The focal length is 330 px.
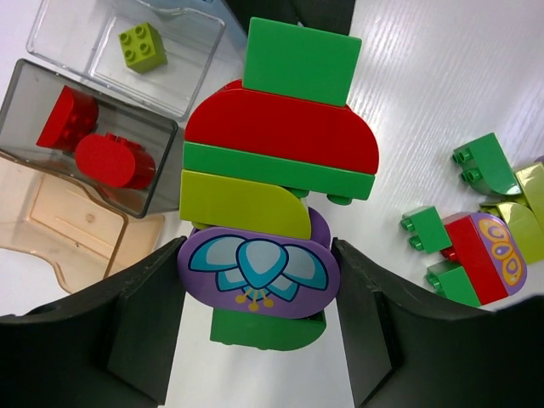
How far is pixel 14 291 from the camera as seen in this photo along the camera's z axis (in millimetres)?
356

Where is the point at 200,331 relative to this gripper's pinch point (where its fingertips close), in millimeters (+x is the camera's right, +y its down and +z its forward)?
(-64, 101, 164)

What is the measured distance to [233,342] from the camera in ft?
0.44

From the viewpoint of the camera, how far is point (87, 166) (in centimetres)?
29.6

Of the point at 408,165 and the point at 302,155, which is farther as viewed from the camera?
the point at 408,165

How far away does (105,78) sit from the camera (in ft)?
1.09

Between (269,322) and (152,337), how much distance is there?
0.05m

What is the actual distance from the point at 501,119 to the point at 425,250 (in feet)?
0.40

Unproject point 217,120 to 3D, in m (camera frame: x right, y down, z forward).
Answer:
(-0.018, -0.026, 0.104)

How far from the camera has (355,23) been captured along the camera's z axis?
0.28 metres

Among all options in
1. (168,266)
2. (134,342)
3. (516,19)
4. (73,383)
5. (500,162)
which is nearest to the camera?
(73,383)

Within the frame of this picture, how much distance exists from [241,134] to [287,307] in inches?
2.62

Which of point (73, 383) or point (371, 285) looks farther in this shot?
point (371, 285)

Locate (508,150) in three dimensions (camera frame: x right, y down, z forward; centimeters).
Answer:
(18.4, -4.2, 25.9)

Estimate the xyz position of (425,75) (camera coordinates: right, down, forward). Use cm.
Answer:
(12.3, -10.6, 27.1)

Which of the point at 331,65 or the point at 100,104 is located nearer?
the point at 331,65

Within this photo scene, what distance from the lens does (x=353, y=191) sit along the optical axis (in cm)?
11.2

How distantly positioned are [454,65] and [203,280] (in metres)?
0.26

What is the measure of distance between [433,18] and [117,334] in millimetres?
313

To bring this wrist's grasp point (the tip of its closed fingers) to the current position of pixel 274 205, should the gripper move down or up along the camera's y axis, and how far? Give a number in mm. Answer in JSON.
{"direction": "up", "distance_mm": 18}

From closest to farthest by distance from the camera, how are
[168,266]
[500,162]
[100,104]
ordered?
[168,266], [500,162], [100,104]

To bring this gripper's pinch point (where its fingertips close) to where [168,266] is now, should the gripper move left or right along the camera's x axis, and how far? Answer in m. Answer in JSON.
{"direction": "left", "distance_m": 0.031}

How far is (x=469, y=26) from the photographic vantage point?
264 millimetres

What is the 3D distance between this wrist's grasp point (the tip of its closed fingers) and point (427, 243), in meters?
0.15

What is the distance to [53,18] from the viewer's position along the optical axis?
0.34 meters

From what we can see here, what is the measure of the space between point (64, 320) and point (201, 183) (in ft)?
0.19

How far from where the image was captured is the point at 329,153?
0.11m
